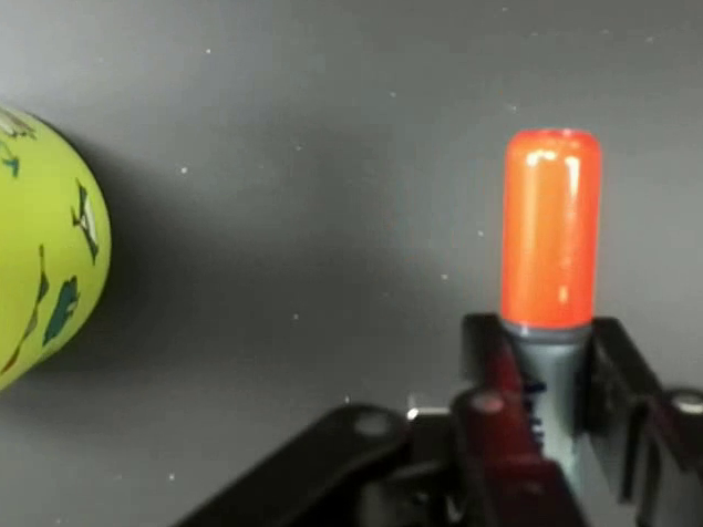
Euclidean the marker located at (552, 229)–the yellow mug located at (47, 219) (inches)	5
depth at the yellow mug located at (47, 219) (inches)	8
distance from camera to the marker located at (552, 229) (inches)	6
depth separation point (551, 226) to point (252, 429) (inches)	4
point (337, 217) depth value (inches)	10
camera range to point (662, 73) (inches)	10
